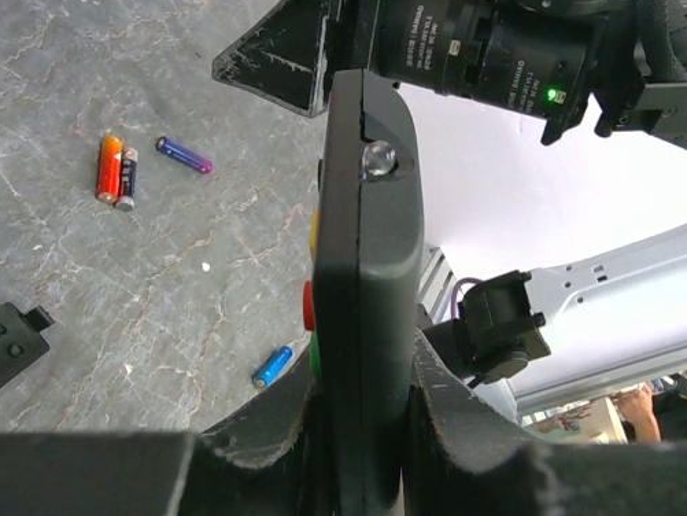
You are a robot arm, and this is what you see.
Which of the spot at pixel x=543, y=280 and the spot at pixel x=321, y=126 is at the greater distance from the camera? Tell me briefly.
Answer: The spot at pixel x=321, y=126 is deeper.
Which of the spot at pixel x=265, y=221 and the spot at pixel x=403, y=299 is at the greater distance from the camera? Tell me briefly.
Answer: The spot at pixel x=265, y=221 is deeper.
Which of the spot at pixel x=641, y=290 and the spot at pixel x=137, y=383 is at the greater distance from the camera? Tell me briefly.
Answer: The spot at pixel x=641, y=290 is deeper.
Estimate how far from the lens the spot at pixel x=22, y=4 is. Tell me briefly.
Answer: The spot at pixel x=22, y=4 sits about 0.321 meters away.
Q: distance between the spot at pixel x=137, y=383 and the spot at pixel x=22, y=4? Tell me briefly.
Answer: roughly 0.227 meters
Distance from the spot at pixel x=403, y=299 to the spot at pixel x=641, y=290? Tell me briefly.
Answer: Best guess: 0.448 meters.
